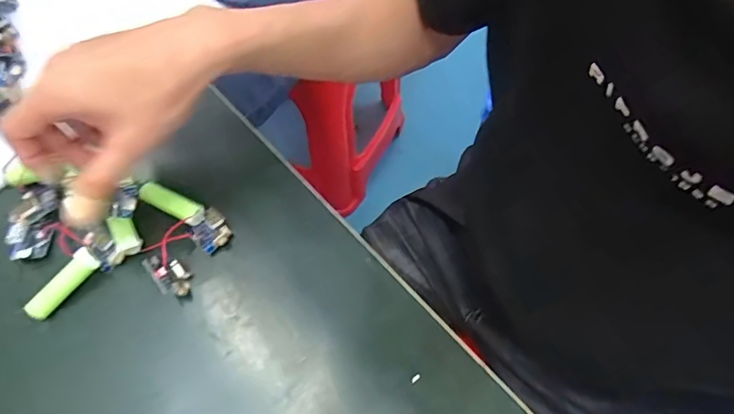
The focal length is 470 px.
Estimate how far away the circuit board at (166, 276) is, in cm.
31.7
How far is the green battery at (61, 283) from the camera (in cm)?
31.2
